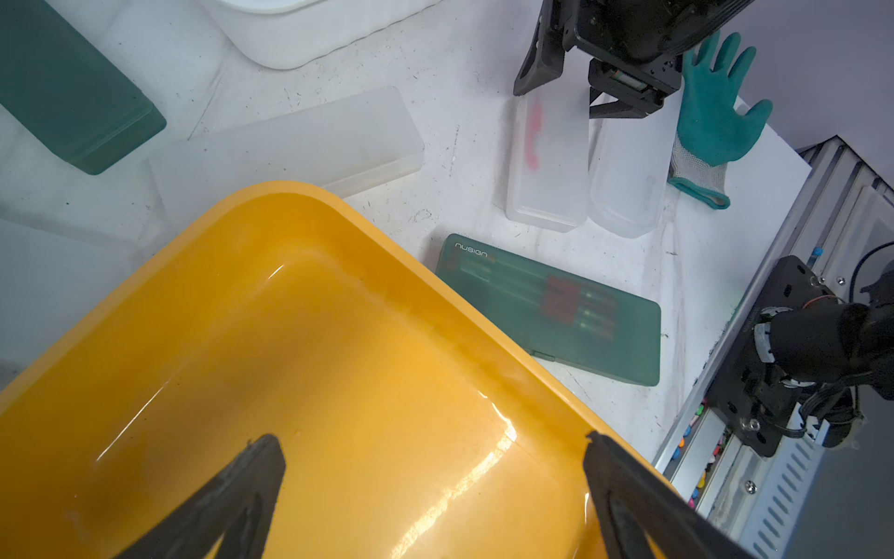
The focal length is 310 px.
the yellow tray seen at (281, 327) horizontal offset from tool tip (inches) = left 4.6
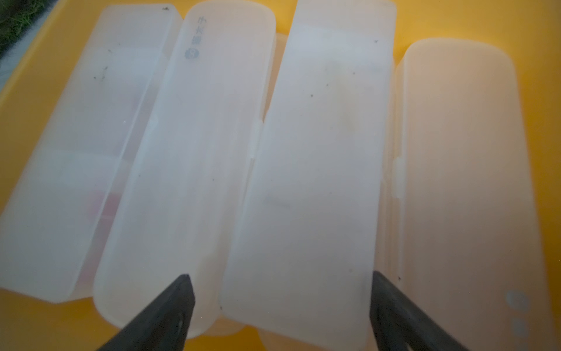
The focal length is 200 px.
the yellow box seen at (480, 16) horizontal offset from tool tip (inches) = right 5.4
